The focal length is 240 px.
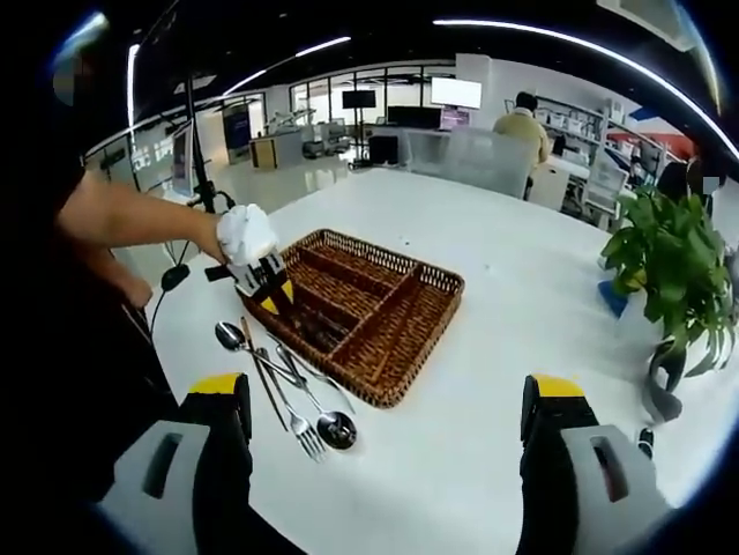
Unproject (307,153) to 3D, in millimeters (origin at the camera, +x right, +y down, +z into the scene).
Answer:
(-1827, -2811, 5227)

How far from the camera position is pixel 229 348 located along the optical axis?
0.336m

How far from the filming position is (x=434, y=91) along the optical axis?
239.5 centimetres

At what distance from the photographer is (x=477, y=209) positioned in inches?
31.00

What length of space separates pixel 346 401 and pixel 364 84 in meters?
6.454

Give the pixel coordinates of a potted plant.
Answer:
(670, 279)

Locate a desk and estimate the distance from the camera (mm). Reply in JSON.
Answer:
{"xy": [462, 243], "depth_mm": 605}

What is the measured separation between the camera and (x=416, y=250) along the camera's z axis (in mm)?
579

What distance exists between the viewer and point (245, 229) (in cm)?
26.6

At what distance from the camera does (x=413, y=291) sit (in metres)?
0.450

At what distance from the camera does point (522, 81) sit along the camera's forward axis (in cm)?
293.6

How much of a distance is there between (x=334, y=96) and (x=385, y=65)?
5.015 feet

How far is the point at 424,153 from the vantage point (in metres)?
1.841

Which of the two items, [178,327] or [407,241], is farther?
[407,241]

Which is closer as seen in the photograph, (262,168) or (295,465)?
(295,465)

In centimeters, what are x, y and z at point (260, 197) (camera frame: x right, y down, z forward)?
(-197.2, -115.8, 343.7)

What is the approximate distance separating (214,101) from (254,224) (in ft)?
23.793

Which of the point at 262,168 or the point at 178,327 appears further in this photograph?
the point at 262,168

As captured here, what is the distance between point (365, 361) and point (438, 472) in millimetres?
190
